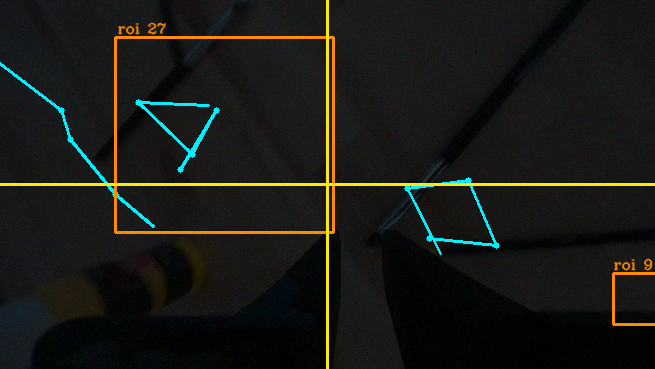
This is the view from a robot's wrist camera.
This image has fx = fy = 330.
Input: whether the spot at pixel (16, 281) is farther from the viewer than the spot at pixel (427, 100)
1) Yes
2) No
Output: 1
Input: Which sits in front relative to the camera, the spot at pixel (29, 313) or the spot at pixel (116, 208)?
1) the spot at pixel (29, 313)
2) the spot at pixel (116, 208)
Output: 1
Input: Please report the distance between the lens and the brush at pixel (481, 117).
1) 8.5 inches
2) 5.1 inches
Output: 2
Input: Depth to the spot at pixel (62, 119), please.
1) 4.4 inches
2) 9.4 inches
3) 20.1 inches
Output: 2
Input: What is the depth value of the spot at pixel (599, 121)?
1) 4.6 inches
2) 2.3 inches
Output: 1
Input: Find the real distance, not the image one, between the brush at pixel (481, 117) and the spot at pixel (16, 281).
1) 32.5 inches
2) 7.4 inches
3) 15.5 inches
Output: 3
